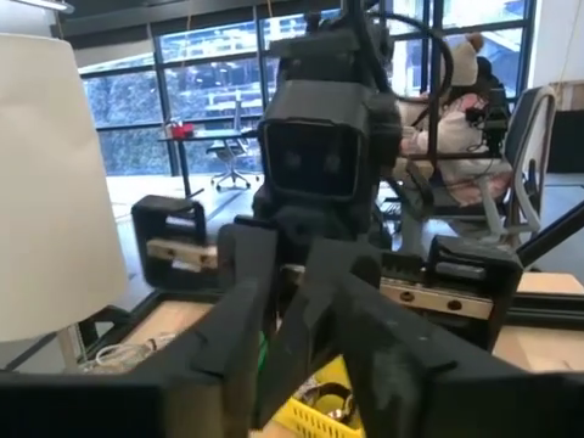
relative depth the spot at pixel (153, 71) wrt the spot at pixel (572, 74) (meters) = 0.69
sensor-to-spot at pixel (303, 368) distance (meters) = 0.15
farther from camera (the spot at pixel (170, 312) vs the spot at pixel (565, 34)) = spot at pixel (565, 34)
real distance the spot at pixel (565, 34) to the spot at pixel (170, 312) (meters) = 4.60
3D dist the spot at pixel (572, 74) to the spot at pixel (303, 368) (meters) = 4.86
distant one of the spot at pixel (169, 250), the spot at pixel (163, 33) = spot at pixel (163, 33)
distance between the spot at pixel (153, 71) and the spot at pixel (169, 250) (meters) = 5.03
